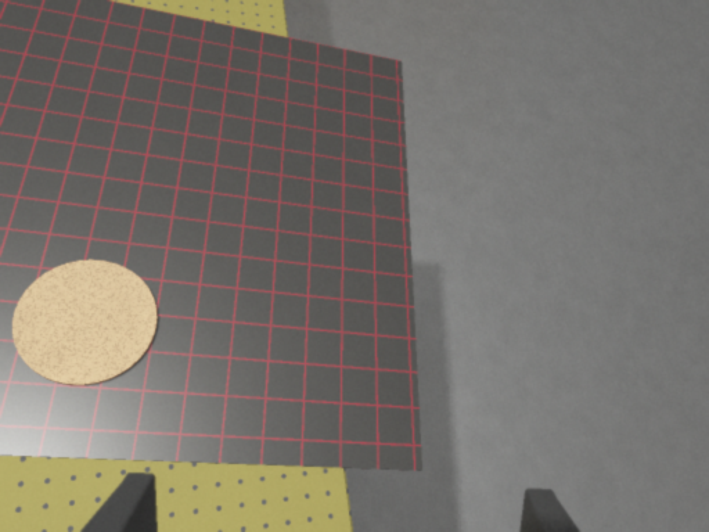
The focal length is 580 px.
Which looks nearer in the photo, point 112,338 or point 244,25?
point 112,338

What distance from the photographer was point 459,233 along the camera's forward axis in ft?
5.20

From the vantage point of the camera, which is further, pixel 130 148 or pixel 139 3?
pixel 139 3

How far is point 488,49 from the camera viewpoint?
1960 mm

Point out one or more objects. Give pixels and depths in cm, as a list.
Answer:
- coaster [85,323]: 40.0 cm

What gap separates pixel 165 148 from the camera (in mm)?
482

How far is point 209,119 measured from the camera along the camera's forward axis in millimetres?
507

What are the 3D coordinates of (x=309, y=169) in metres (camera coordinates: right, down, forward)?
(-0.040, -0.085, 0.511)

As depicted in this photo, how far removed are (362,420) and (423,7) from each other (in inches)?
72.76

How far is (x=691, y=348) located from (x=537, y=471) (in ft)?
2.09

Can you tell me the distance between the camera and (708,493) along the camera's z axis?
56.33 inches

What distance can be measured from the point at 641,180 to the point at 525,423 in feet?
3.16

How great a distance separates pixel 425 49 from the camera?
187.9 centimetres

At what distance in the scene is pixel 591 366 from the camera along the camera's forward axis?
150.7 centimetres

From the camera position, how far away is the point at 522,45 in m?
2.02

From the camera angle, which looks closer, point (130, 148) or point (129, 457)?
point (129, 457)

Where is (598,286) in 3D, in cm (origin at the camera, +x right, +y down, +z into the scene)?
(68.9, 5.7, 163.1)

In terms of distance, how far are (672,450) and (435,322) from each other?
68.1 cm
